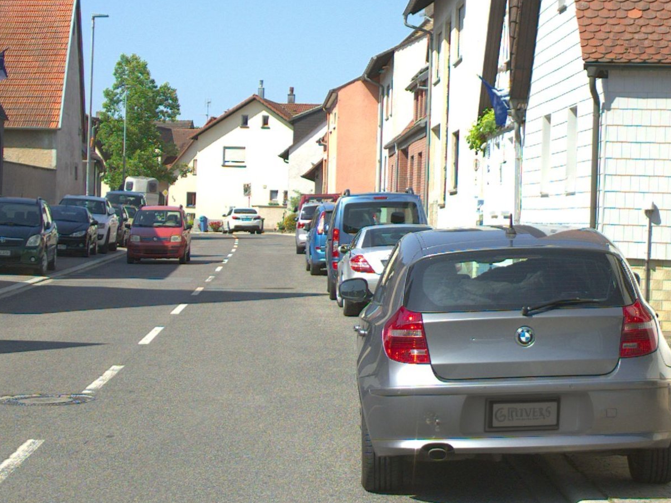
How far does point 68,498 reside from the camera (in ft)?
34.0

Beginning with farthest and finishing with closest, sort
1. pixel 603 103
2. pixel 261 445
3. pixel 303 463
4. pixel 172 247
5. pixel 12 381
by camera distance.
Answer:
pixel 172 247 → pixel 603 103 → pixel 12 381 → pixel 261 445 → pixel 303 463

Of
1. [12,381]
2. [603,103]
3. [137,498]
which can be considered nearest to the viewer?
[137,498]

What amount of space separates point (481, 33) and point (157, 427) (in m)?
29.4

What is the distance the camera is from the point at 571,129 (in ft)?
91.1

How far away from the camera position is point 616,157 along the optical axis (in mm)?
23258

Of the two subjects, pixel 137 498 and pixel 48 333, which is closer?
pixel 137 498

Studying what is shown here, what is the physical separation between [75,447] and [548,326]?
4039 mm

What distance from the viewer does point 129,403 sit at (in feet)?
48.9

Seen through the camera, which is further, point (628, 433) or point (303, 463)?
point (303, 463)

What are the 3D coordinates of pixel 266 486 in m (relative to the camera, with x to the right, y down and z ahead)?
(-0.39, 1.32, 10.85)

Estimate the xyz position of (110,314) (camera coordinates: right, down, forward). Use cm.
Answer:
(-315, 88, 2676)

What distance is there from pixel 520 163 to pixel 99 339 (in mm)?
13734

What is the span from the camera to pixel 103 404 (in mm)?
14988

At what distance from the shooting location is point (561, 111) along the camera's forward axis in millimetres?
28693

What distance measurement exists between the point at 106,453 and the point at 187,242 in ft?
126

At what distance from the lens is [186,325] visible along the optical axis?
24.6m

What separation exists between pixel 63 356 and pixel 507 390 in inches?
427

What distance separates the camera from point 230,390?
16.1m

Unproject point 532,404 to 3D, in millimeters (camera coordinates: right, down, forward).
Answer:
(997, 769, 9646)

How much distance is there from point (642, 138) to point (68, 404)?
10.2 m

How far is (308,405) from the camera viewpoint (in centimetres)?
1502

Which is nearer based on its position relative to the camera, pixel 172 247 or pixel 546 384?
pixel 546 384
